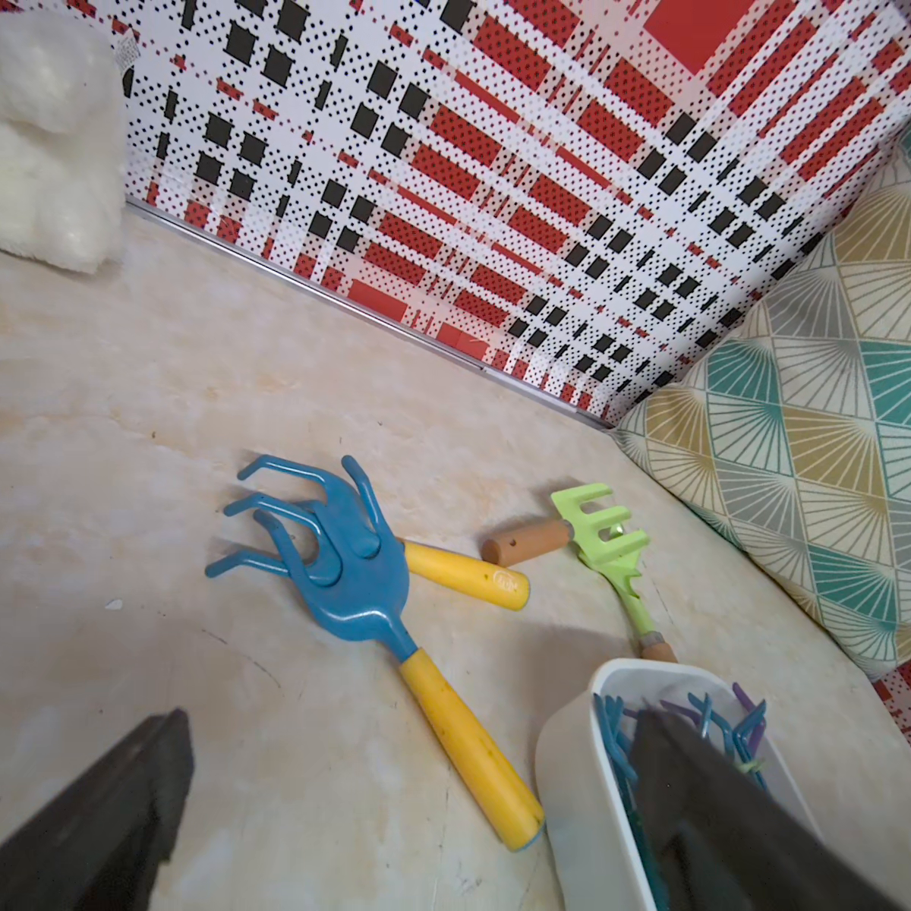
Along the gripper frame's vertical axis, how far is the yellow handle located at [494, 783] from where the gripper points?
Down by 17.2 centimetres.
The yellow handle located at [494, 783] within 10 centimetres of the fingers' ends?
Nope.
